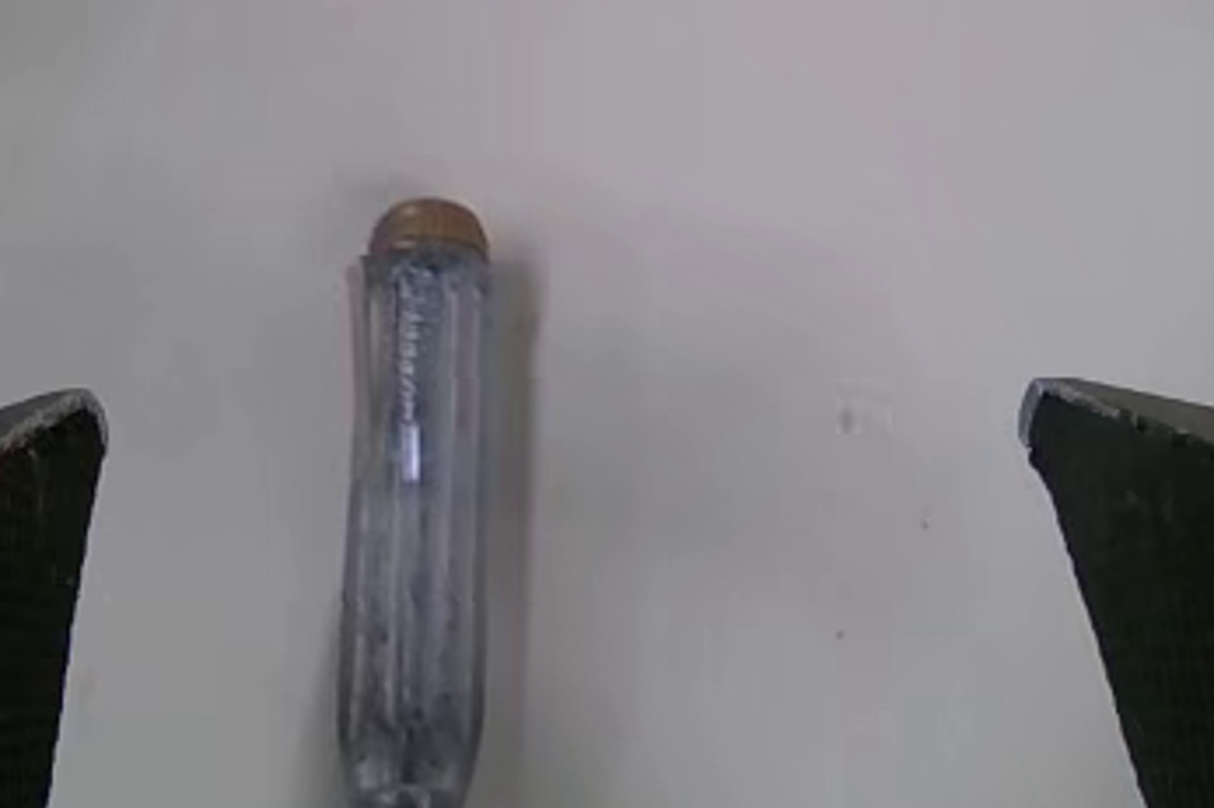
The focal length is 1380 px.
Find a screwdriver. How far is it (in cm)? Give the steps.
Pixel: (407, 536)
Edges: (338, 678), (485, 683)
Span in the image = sqrt((485 - 338)^2 + (683 - 678)^2) = 147 px
True span ≈ 1.4 cm
Depth = focal length * true span / span in the image = 1380 * 1.4 / 147 = 13.1 cm
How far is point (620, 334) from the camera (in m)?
0.145
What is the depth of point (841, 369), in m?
0.144
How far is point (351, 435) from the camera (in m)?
0.140
